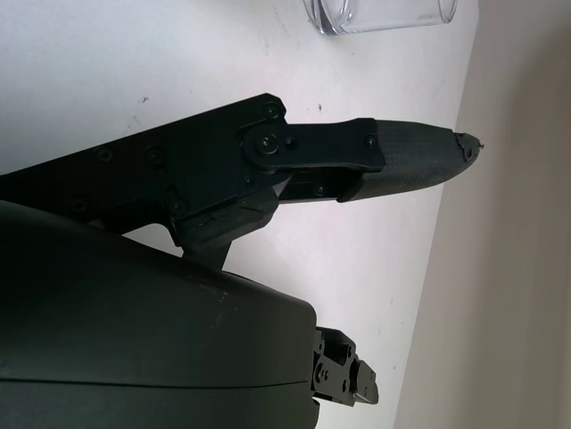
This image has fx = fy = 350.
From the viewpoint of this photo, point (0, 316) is 4 cm away.
